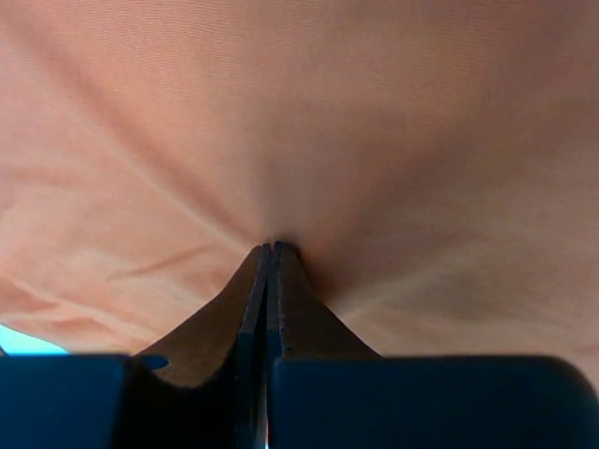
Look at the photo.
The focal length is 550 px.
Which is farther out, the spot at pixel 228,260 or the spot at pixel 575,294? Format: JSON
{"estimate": "spot at pixel 228,260"}
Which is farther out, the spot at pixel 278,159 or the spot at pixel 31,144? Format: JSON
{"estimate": "spot at pixel 31,144"}
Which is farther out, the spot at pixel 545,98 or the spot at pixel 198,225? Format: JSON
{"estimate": "spot at pixel 198,225"}
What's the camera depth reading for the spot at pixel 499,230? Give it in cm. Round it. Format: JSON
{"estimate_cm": 12}
